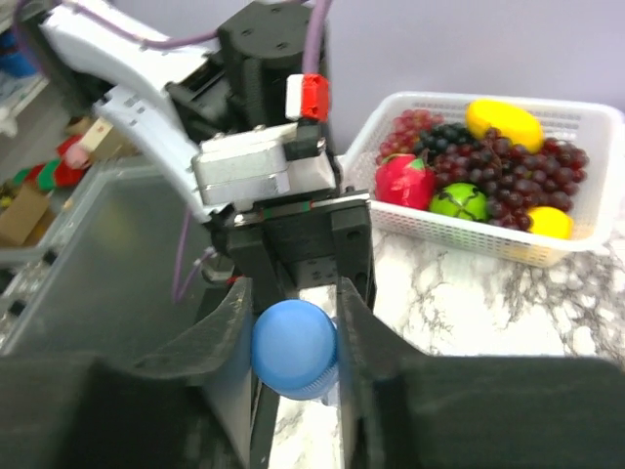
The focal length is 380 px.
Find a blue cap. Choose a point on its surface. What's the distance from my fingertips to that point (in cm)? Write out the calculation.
Where the fingertips would meet: at (299, 287), depth ≈ 14.9 cm
Blue cap: at (294, 337), depth ≈ 12.4 cm
Ahead = object depth − fingertip depth = 12.4 − 14.9 = -2.5 cm
Right of the fingertips ≈ -0.1 cm
Down from the fingertips ≈ 1.3 cm
Straight-line distance = √(ahead² + right² + down²) = √((-2.5)² + (-0.1)² + 1.3²) = 2.8 cm
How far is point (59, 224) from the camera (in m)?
0.836
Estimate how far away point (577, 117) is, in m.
0.536
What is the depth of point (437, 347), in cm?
48.7
